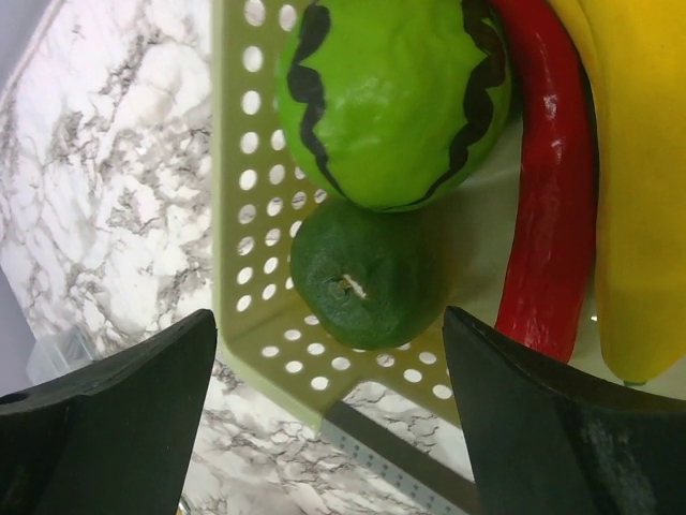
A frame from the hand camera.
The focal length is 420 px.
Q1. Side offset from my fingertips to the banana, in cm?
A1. Close to 6.8cm to the right.

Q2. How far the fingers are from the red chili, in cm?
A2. Around 8.0cm to the red chili.

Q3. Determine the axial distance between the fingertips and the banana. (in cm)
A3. Around 1.3cm forward.

